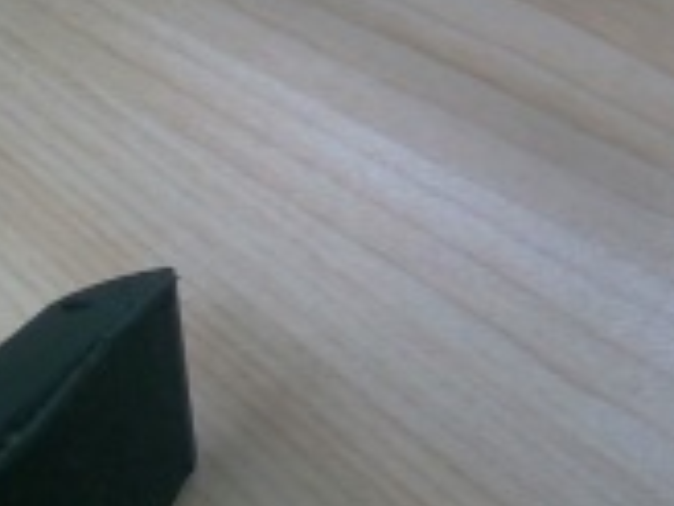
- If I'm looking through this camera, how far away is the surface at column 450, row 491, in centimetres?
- 8.0 cm
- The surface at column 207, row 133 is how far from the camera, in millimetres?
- 103 mm
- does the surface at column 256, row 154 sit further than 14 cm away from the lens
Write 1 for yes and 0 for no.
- 0
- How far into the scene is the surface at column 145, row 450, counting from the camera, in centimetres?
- 6.7 cm
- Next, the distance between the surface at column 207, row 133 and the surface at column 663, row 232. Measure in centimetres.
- 5.1 cm
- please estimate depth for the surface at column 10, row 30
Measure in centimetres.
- 11.5 cm
